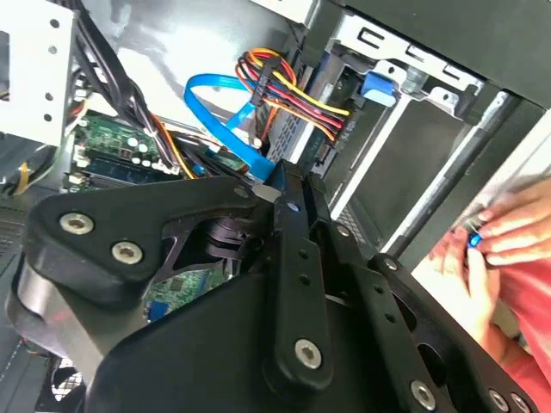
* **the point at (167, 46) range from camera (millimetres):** 289
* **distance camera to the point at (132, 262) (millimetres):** 67
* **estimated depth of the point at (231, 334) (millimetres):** 68
